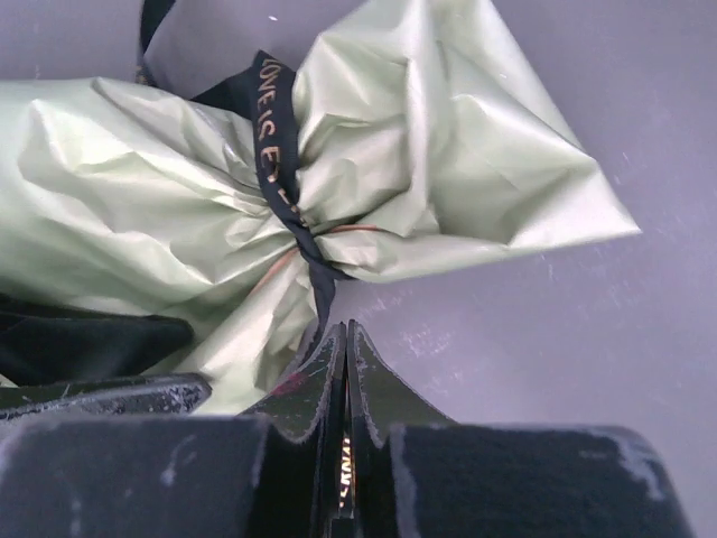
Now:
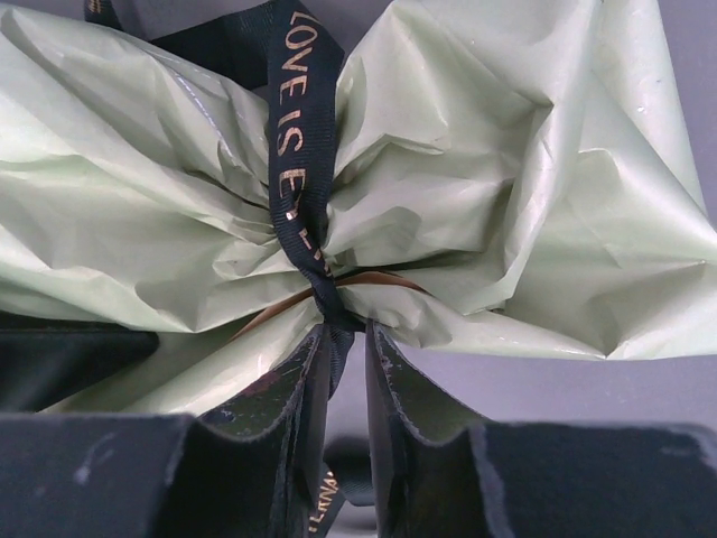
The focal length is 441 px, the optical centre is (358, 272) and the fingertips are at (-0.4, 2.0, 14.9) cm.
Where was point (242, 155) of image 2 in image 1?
[240, 154]
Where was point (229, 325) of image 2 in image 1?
[241, 282]
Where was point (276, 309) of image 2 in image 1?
[275, 267]
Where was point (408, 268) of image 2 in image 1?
[363, 216]
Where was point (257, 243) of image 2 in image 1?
[255, 216]
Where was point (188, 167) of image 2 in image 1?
[204, 162]
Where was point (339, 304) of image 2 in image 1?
[318, 253]
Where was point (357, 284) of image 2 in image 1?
[330, 234]
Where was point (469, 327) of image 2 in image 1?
[410, 248]
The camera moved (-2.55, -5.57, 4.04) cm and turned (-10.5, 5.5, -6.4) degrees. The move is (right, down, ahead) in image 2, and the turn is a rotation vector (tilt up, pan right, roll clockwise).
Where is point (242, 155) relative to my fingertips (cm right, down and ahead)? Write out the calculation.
Match in image 1: (240, 154)
Lens distortion: small
Without the rotation = (240, 154) rotated by (10.5, -5.5, 6.4) degrees = (203, 40)
Shift in y = 40 - 155 = -115 px
Pixels from centre = 40 - 272 = -232 px
Depth = (focal length * move down - pixels from centre * move ahead) / shift = (441 * (-5.57) - (-232) * 4.04) / (-115) = (-2456.37 - (-937.28)) / (-115) = -1519.09 / (-115) = 13.2 cm
Right of the camera = (x - centre x) * depth / focal length = (242 - 358) * 13.2 / 441 = -3.5 cm
Down from the camera = (y - centre y) * depth / focal length = (155 - 272) * 13.2 / 441 = -3.5 cm
Offset = (right, down, depth) - fingertips = (-3.5, -3.5, 13.2) - (-0.4, 2.0, 14.9) = (-3.1, -5.5, -1.7) cm
Would the fingertips close on that exact spot? no
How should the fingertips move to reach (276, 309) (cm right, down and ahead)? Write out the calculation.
Match in image 1: (275, 267)
Lens distortion: small
Without the rotation = (275, 267) rotated by (10.5, -5.5, 6.4) degrees = (234, 172)
Shift in y = 172 - 309 = -137 px
Pixels from centre = 172 - 272 = -100 px
Depth = (focal length * move down - pixels from centre * move ahead) / shift = (441 * (-5.57) - (-100) * 4.04) / (-137) = (-2456.37 - (-404)) / (-137) = -2052.37 / (-137) = 15.0 cm
Right of the camera = (x - centre x) * depth / focal length = (276 - 358) * 15.0 / 441 = -2.8 cm
Down from the camera = (y - centre y) * depth / focal length = (309 - 272) * 15.0 / 441 = 1.3 cm
Offset = (right, down, depth) - fingertips = (-2.8, 1.3, 15.0) - (-0.4, 2.0, 14.9) = (-2.4, -0.7, 0.1) cm
Would the fingertips close on that exact spot? maybe
